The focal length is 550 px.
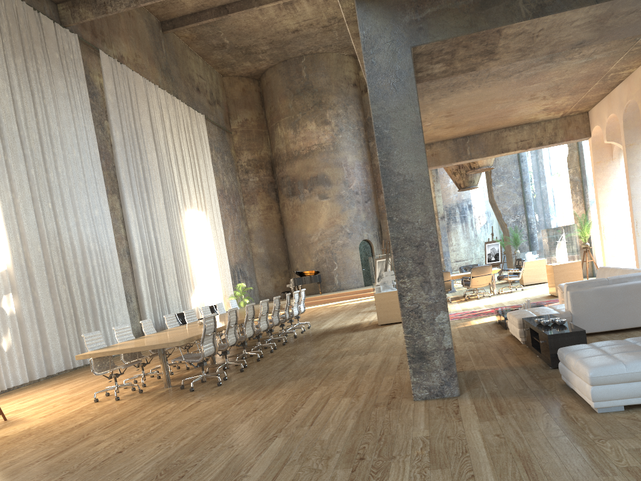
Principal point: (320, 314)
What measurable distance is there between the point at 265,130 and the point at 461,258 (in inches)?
468

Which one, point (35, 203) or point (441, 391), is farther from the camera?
point (35, 203)

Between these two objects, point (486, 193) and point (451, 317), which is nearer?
point (451, 317)

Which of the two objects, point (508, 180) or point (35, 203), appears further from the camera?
point (508, 180)

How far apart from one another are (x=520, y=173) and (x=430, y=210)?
1461 centimetres

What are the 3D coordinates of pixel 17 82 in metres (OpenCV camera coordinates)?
(-6.76, -5.17, 12.27)

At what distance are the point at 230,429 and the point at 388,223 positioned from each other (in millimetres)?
2511

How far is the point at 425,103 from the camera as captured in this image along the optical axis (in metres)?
9.07

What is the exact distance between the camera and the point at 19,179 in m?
11.9

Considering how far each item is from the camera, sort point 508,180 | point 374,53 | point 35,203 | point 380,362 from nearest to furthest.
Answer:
1. point 374,53
2. point 380,362
3. point 35,203
4. point 508,180

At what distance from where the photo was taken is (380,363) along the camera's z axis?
7.62m

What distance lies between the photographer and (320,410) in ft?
18.2

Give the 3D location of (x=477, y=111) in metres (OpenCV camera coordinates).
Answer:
(2.91, -3.76, 10.16)

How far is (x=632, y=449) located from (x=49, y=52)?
15199 mm

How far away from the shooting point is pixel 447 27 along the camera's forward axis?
493cm

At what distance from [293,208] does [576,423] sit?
79.5ft

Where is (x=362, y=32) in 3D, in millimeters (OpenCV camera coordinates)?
(390, -2607, 5075)

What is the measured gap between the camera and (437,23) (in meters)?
4.95

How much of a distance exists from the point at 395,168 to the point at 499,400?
2325 millimetres

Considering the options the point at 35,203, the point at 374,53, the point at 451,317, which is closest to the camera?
the point at 374,53

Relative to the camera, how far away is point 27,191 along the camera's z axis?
39.6ft

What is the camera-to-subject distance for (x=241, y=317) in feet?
34.8

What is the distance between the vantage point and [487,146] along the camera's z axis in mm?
12185
